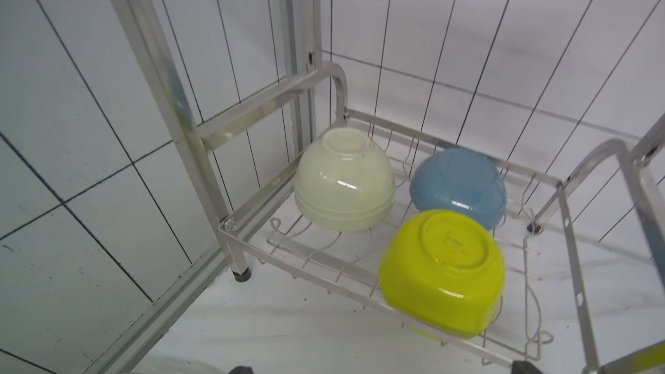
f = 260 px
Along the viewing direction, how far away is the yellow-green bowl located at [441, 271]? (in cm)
19.3
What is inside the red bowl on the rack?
There is no red bowl on the rack; the bowls there are pale cream-green, blue and yellow-green.
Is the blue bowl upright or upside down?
The blue bowl is upside down.
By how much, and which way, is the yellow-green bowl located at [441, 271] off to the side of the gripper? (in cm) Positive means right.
+5.6
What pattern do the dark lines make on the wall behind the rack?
A grid of tiles
